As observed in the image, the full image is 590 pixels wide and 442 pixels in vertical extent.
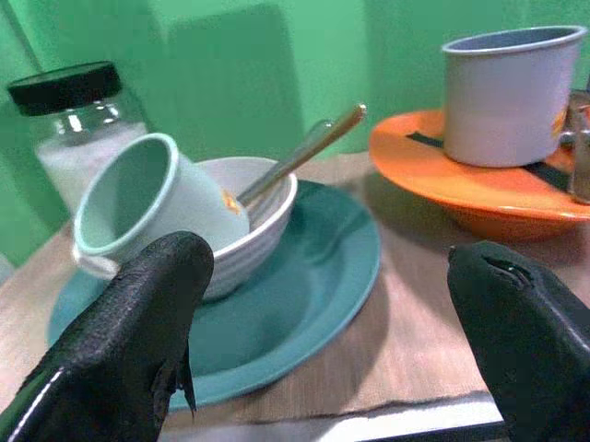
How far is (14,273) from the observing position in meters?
0.336

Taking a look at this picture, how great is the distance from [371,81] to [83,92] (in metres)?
0.277

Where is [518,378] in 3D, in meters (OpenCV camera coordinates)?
(0.041, 0.029, 0.070)

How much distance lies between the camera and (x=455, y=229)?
0.289m

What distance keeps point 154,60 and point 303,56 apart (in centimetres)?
15.3

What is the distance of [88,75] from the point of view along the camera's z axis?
316 mm

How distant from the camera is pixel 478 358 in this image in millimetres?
84

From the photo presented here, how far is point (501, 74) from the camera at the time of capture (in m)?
0.219

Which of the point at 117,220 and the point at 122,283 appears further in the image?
the point at 117,220

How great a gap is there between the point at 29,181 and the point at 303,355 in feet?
1.107

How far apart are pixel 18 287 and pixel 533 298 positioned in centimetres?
37.8

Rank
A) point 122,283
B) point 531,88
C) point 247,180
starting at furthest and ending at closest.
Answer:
point 247,180
point 531,88
point 122,283

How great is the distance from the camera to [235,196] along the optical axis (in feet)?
0.991

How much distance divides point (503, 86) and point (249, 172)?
0.185 m

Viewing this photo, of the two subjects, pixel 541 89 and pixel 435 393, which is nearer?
pixel 435 393

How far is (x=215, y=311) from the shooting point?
251 millimetres

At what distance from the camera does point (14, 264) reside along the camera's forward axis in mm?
338

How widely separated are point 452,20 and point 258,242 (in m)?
0.317

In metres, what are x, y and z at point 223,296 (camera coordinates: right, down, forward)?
(-0.051, 0.052, 0.256)

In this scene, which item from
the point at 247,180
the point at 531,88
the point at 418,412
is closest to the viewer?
the point at 418,412

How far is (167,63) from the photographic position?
384 millimetres

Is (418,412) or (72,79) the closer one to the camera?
(418,412)

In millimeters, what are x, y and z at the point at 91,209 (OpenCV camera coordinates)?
(-132, -8, 237)
